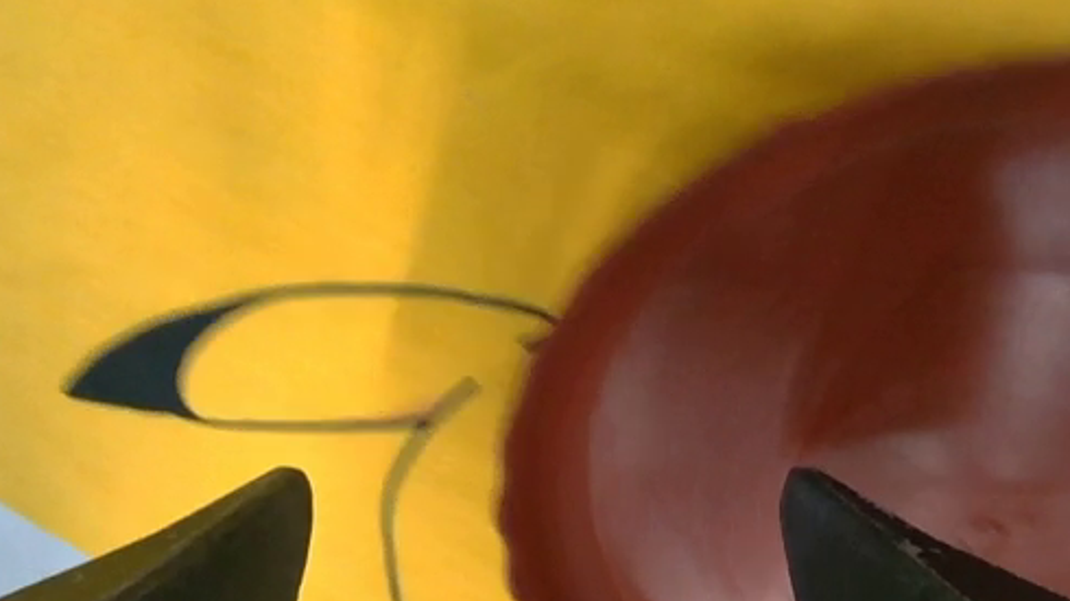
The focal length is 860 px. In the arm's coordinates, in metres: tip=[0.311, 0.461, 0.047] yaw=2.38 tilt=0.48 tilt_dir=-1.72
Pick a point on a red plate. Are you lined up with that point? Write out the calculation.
Red plate: at (970, 293)
Spot straight below the gripper: (561, 449)
Offset right in the picture ≈ 0.064 m
Offset up in the picture ≈ 0.036 m
Picture right, in the arm's axes = (cos(yaw), sin(yaw)) = (cos(2.38), sin(2.38)) = (-0.724, 0.690)
Picture up, in the arm's axes = (-sin(yaw), cos(yaw)) = (-0.690, -0.724)
Move = offset right * picture right + offset up * picture up = 0.064 * (-0.724, 0.690) + 0.036 * (-0.690, -0.724) = (-0.071, 0.018) m
Target = tip + move = (0.311, 0.461) + (-0.071, 0.018) = (0.240, 0.479) m
Length of the move = sqrt((-0.071)^2 + 0.018^2) = 0.073 m
Lined up (within 0.02 m)? 0.073 >= 0.02, so no
